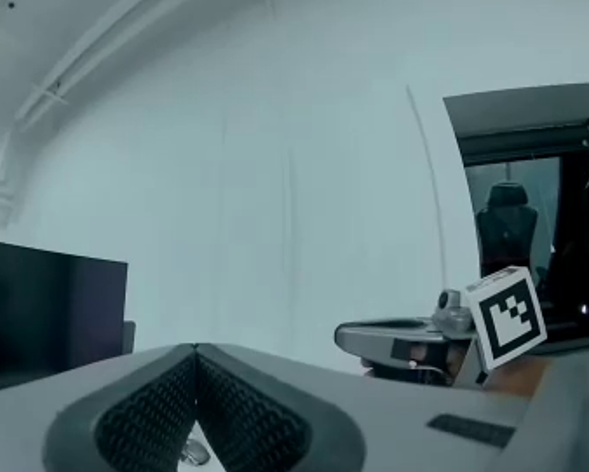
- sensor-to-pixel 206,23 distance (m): 1.41
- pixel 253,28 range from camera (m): 1.26
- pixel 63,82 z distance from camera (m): 1.51
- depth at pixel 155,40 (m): 1.60
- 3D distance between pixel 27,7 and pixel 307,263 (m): 3.12
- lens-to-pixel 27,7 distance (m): 1.01
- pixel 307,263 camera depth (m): 0.96
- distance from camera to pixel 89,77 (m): 1.86
